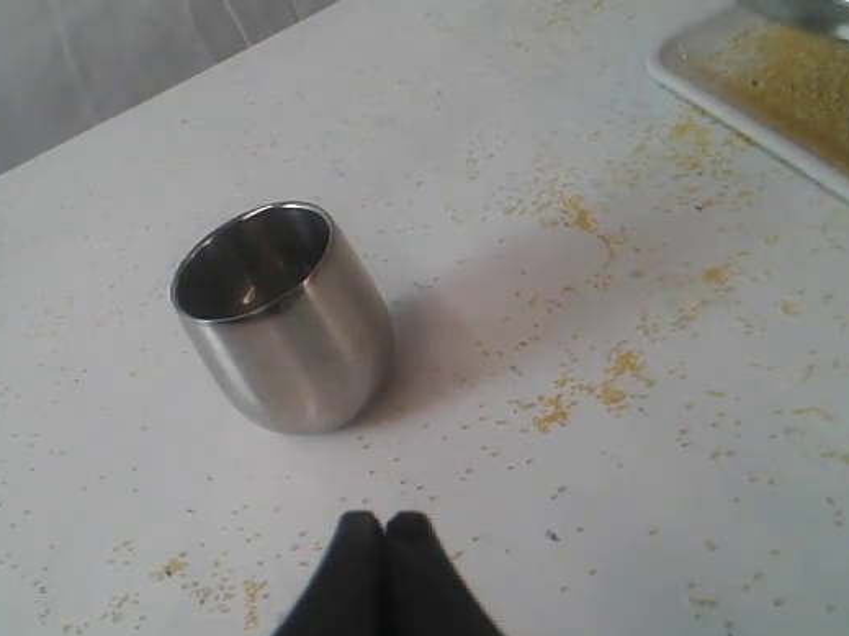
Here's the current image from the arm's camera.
For a grab at the centre of this view, which way would the grab be too far relative to the white tray at (x=692, y=48), right or left?

left

To get rid of the part of the white tray at (x=692, y=48) with a single half-width crop, which side should I cut away, left or right?

right

